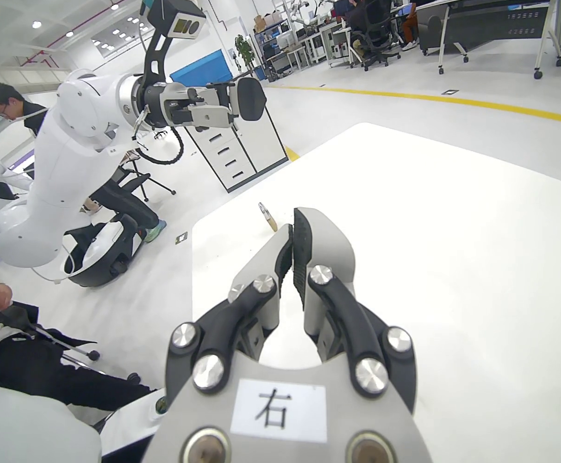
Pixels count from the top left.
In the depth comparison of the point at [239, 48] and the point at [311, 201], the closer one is the point at [311, 201].
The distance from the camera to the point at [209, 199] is 2.6 m.
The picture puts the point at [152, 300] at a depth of 1.7 m.
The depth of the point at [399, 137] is 0.5 m.
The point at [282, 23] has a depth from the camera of 4.7 m.
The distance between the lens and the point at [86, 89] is 0.3 m.
